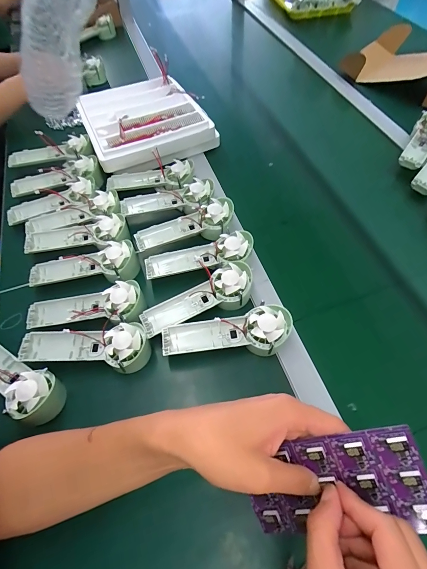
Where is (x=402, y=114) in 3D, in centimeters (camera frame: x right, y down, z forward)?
(46.0, -41.4, 75.7)

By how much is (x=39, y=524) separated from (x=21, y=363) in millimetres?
203

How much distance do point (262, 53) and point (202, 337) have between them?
161.7cm

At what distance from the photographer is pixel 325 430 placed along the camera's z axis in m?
0.242

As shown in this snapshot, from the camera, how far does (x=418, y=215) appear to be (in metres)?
0.598

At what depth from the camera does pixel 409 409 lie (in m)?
0.438

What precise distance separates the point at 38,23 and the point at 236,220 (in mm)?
363

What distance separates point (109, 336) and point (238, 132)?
0.544 meters

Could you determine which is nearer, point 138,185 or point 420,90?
point 138,185

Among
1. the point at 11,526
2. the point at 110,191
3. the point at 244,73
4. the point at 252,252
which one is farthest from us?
the point at 244,73

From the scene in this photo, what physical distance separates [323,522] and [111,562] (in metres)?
0.257

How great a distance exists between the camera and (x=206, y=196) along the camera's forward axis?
57.5 cm

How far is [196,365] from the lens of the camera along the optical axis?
46.2 centimetres

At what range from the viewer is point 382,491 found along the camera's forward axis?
0.234 m

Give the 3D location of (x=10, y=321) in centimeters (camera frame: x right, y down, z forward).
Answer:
(-33.1, 6.0, 50.6)

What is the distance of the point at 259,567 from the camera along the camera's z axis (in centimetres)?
32.6

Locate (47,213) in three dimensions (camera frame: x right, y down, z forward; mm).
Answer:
(-317, -135, 591)

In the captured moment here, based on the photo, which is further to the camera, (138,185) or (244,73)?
(244,73)

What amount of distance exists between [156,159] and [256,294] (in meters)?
0.371

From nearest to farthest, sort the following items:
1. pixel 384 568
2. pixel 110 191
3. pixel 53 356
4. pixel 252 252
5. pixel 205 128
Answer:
pixel 384 568
pixel 53 356
pixel 252 252
pixel 110 191
pixel 205 128

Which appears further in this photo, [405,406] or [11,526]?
[405,406]

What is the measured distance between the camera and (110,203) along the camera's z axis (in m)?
0.578

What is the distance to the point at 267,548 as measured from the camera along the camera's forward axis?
0.333 m
